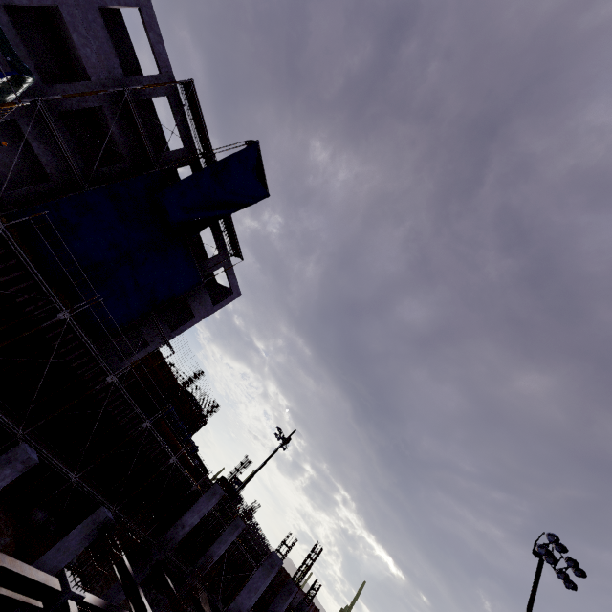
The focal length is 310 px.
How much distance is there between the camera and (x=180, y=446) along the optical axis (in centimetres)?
2386

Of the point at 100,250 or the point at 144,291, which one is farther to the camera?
the point at 144,291

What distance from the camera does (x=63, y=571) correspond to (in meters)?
7.00

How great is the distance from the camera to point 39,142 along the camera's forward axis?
15.4 metres

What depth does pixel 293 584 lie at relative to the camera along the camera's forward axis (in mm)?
17750

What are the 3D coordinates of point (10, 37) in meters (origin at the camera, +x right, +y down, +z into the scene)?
(-13.21, -11.97, 13.66)

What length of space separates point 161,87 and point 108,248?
403 inches

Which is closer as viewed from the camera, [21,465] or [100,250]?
[21,465]

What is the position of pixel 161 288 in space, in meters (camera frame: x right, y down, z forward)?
(-9.78, -1.19, 20.66)

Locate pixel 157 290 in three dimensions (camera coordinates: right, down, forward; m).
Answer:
(-9.96, -1.06, 20.50)

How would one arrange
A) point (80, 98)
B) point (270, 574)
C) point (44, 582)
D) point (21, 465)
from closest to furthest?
point (44, 582) < point (21, 465) < point (270, 574) < point (80, 98)

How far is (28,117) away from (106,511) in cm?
1861

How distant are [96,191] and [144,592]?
2912 centimetres

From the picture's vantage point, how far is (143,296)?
19969mm

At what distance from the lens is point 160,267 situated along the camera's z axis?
20141 mm

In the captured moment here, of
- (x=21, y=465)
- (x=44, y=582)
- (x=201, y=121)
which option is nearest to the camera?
(x=44, y=582)

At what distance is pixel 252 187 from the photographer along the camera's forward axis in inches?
915

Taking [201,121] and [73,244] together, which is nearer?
[73,244]

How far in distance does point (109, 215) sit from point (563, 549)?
30768 millimetres

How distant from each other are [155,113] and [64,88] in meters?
7.43

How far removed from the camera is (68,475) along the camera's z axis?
15188mm

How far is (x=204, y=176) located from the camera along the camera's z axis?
20.1m

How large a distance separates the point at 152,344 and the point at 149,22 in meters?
20.1
